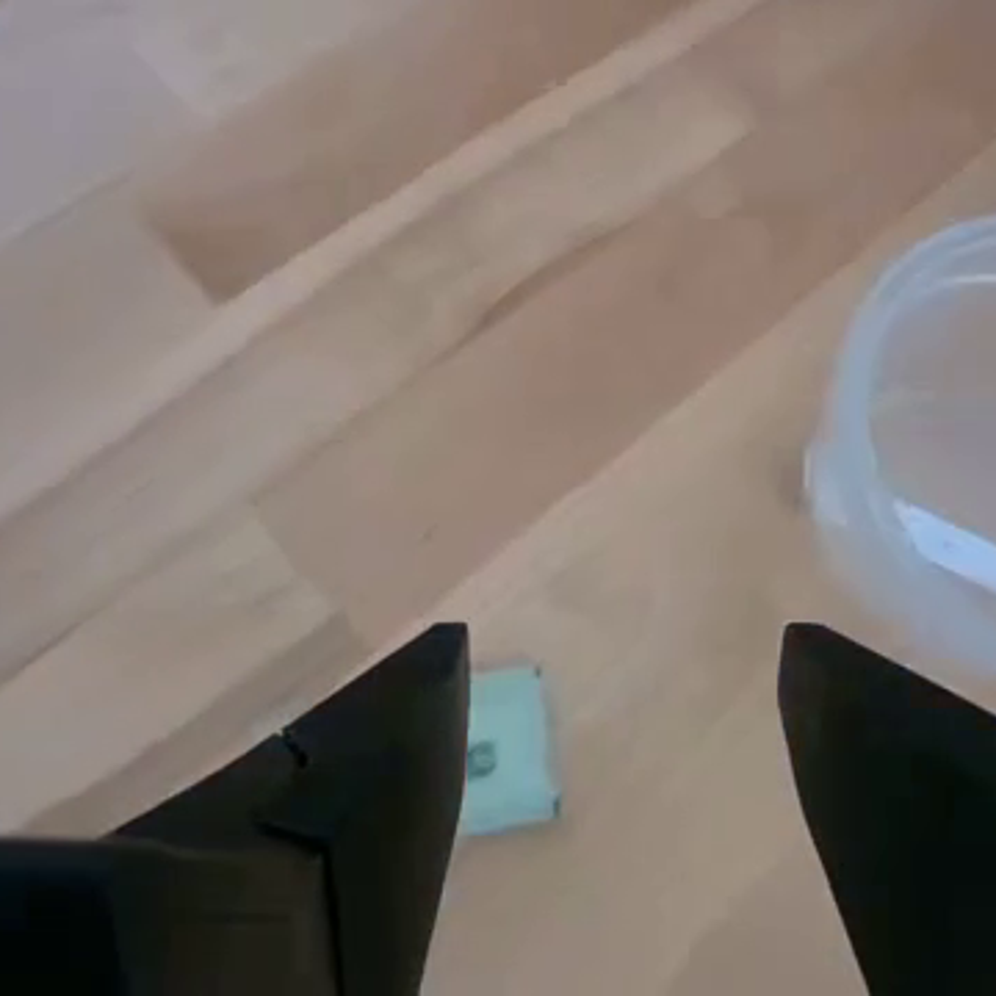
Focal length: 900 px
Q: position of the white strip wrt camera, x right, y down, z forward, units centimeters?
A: 11.8, 1.2, 22.6
